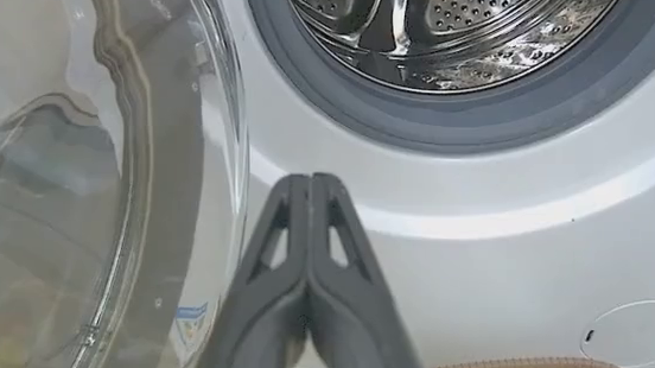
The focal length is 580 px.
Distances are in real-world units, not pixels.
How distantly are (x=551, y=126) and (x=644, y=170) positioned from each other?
0.306ft

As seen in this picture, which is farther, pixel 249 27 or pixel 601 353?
pixel 601 353

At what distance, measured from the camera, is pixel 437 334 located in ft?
2.010

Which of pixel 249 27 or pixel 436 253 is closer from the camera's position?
pixel 249 27

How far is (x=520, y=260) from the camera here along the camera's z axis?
1.788 ft

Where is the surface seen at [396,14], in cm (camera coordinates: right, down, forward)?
(9.7, -23.7, 80.9)

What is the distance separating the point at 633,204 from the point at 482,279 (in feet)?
0.490

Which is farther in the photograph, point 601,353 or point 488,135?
point 601,353

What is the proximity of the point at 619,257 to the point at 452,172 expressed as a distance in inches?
7.07

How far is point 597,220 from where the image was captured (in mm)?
513

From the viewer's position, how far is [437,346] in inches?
24.47

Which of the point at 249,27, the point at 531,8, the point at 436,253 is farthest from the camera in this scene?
the point at 531,8

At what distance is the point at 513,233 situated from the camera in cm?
52.6

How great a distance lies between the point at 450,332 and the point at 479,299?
57 millimetres

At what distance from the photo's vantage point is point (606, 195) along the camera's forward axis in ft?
1.657

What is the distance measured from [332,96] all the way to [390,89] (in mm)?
60

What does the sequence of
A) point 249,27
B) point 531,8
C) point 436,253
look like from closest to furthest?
point 249,27 < point 436,253 < point 531,8

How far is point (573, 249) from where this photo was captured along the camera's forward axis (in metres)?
0.535

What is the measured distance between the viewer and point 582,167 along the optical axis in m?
0.501

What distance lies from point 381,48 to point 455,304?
404 mm

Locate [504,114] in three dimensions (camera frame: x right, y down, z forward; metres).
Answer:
(0.148, -0.058, 0.487)

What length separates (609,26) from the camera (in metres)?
0.457

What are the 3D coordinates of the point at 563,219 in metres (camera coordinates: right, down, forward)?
(0.207, 0.031, 0.516)
